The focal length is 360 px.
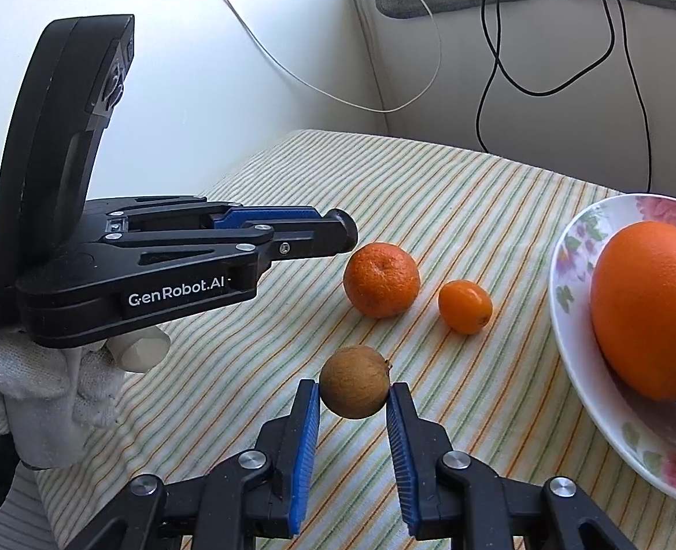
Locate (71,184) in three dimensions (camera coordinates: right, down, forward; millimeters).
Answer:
(-84, -30, 87)

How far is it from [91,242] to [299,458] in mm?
98

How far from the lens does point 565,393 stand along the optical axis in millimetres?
127

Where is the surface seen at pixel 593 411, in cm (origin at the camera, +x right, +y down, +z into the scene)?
(8.6, 4.4, 9.0)

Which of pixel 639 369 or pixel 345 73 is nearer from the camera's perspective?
pixel 639 369

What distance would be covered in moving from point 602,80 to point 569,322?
36.6cm

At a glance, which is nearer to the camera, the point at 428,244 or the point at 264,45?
the point at 428,244

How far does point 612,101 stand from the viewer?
290mm

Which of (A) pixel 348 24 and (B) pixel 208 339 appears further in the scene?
(A) pixel 348 24

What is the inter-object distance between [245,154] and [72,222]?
13.59 inches

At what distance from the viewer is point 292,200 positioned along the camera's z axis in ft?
1.001

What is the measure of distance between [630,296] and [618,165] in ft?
1.252

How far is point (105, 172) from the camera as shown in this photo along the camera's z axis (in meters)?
0.299

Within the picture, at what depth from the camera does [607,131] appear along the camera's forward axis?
320 millimetres

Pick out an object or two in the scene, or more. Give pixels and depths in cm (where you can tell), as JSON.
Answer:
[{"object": "bumpy mandarin", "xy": [381, 279], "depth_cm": 17.0}, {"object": "white glove", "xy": [34, 400]}, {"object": "brown kiwi", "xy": [355, 381], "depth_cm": 10.9}, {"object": "little smooth orange fruit", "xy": [465, 307], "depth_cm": 15.7}, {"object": "flowered bowl", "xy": [572, 261], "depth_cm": 14.2}]

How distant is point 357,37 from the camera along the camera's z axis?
0.469 metres

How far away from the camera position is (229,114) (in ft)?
1.251

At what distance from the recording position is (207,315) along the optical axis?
228 millimetres
